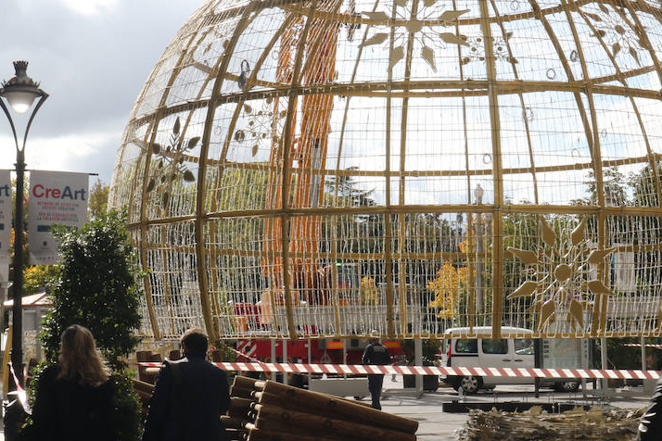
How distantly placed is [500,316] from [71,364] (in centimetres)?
354

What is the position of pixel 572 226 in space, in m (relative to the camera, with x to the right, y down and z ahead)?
(1.98, 0.05, 9.77)

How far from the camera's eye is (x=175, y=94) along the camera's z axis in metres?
11.1

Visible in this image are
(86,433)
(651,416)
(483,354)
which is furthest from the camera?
(483,354)

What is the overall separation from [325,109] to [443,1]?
4.65ft

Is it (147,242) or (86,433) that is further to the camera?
(147,242)

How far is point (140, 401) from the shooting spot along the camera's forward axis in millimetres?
11883

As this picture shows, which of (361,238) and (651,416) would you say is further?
(361,238)

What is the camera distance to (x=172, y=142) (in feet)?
36.0

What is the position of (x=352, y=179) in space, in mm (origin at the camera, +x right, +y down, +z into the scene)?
(186, -351, 10173)

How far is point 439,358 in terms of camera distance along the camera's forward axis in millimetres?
36011

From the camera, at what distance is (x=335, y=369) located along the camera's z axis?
40.4 ft

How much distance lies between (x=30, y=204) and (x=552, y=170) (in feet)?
29.8

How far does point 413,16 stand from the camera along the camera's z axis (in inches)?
400

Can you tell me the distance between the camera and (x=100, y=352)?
1095cm

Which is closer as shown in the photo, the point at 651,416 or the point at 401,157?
the point at 651,416

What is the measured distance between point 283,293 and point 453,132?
1.97 metres

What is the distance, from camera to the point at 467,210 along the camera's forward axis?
956cm

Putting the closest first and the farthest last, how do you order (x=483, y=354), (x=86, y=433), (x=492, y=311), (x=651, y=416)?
(x=651, y=416) < (x=86, y=433) < (x=492, y=311) < (x=483, y=354)

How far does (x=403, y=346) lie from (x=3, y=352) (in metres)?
18.0

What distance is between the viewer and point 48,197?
56.0 feet

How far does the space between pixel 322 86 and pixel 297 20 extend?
0.86m

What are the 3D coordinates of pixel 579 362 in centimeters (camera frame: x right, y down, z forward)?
(633, 363, 3055)
